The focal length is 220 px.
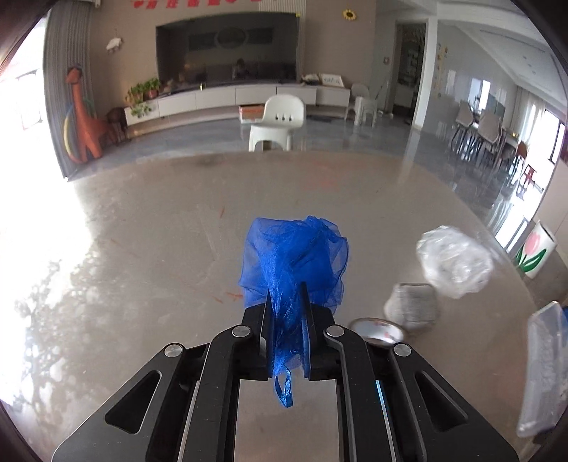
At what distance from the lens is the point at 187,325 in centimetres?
16.9

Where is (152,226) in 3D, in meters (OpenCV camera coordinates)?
(-0.184, -0.016, 0.265)

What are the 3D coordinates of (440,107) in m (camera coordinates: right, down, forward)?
(2.591, -2.172, 2.460)

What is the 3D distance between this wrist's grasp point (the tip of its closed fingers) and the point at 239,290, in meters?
0.08

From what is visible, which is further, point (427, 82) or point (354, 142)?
point (427, 82)

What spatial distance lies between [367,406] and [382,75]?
15.605 ft

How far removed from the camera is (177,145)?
5.755ft

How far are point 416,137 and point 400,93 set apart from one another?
1.71m

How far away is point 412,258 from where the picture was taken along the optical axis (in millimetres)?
235

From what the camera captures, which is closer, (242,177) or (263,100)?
(242,177)

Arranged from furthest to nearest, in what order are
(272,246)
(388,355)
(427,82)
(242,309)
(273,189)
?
(427,82)
(273,189)
(242,309)
(272,246)
(388,355)

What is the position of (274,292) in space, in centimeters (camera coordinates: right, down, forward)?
(-0.4, 2.2, 8.5)

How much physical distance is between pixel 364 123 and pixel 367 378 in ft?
9.73

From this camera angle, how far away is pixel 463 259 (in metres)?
0.17

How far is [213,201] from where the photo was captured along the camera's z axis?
307 mm

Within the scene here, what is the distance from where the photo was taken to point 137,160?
157.5 centimetres

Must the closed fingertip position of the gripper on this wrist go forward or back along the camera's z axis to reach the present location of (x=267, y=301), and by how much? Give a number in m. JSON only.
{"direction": "back", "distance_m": 0.047}

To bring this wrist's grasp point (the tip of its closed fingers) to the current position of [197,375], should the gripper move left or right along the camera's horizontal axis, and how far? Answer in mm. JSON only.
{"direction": "left", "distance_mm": 28}

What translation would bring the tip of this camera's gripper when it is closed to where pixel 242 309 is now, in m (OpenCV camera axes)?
(-0.037, 0.029, 0.055)

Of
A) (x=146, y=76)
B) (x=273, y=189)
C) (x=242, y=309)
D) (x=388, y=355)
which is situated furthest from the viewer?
(x=146, y=76)

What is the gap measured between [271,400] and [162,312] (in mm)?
126

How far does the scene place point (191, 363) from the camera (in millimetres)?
60

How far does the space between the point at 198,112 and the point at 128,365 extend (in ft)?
8.76

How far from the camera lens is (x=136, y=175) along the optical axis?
38.6 centimetres

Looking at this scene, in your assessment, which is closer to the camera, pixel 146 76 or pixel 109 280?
pixel 109 280

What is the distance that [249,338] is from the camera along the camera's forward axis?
66mm

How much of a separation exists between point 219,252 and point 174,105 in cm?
254.2
